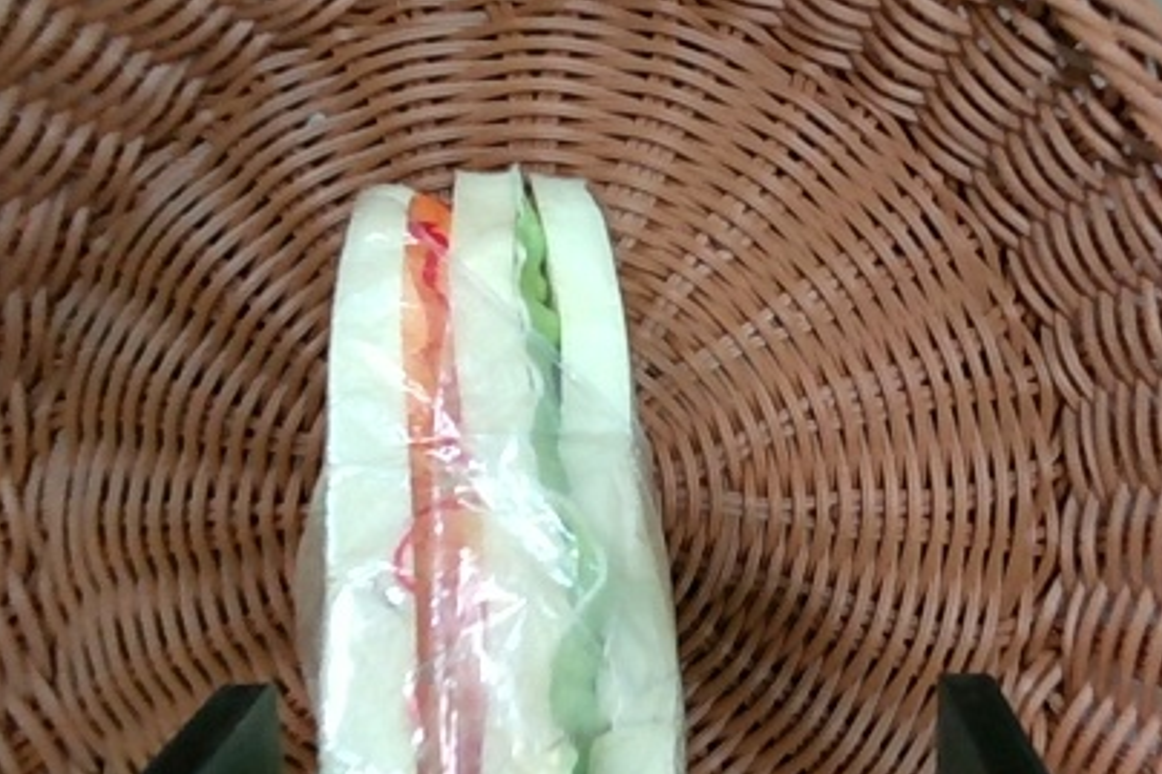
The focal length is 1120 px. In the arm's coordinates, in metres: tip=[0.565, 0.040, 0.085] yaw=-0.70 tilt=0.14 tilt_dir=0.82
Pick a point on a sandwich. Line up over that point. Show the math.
Sandwich: pixel (501, 588)
Going straight down, the gripper lands at: (601, 644)
Gap right in the picture ≈ -0.013 m
Gap up in the picture ≈ 0.010 m
Picture right, in the arm's axes = (cos(yaw), sin(yaw)) = (cos(-0.70), sin(-0.70)) = (0.765, -0.644)
Picture up, in the arm's axes = (-sin(yaw), cos(yaw)) = (0.644, 0.765)
Move = gap right · picture right + gap up · picture up = -0.013 · (0.765, -0.644) + 0.010 · (0.644, 0.765) = (-0.004, 0.016) m
Target = tip + move = (0.565, 0.040) + (-0.004, 0.016) = (0.561, 0.056) m
Length of the move = √((-0.004)² + 0.016²) = 0.016 m
Already lined up (within 0.02 m)? 0.016 < 0.02, so yes
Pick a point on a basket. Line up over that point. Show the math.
Basket: pixel (964, 156)
Going straight down, the gripper lands at: (601, 644)
Gap right in the picture ≈ 0.073 m
Gap up in the picture ≈ 0.077 m
Picture right, in the arm's axes = (cos(yaw), sin(yaw)) = (cos(-0.70), sin(-0.70)) = (0.765, -0.644)
Picture up, in the arm's axes = (-sin(yaw), cos(yaw)) = (0.644, 0.765)
Move = gap right · picture right + gap up · picture up = 0.073 · (0.765, -0.644) + 0.077 · (0.644, 0.765) = (0.105, 0.012) m
Target = tip + move = (0.565, 0.040) + (0.105, 0.012) = (0.670, 0.052) m
Length of the move = √(0.105² + 0.012²) = 0.106 m
Already lined up (within 0.02 m)? 0.106 ≥ 0.02, so no
